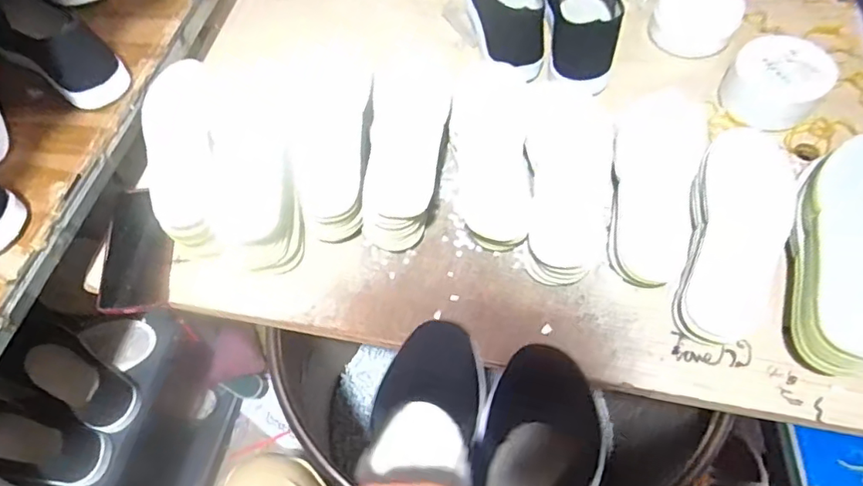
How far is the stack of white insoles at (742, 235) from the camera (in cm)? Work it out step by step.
Endpoints: (753, 129), (716, 343)
Real size ≈ 23.4 cm
Size in pixels = √((753 − 716)² + (343 − 129)²) = 217 px
Focal length ≈ 540 px
Depth = focal length × real size ÷ size in pixels = 540 × 23.4 ÷ 217 = 58.2 cm
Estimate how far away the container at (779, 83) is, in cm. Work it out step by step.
Endpoints: (810, 42), (739, 122)
Real size ≈ 12.7 cm
Size in pixels = √((810 − 739)² + (122 − 42)²) = 107 px
Depth = focal length × real size ÷ size in pixels = 540 × 12.7 ÷ 107 = 64.1 cm
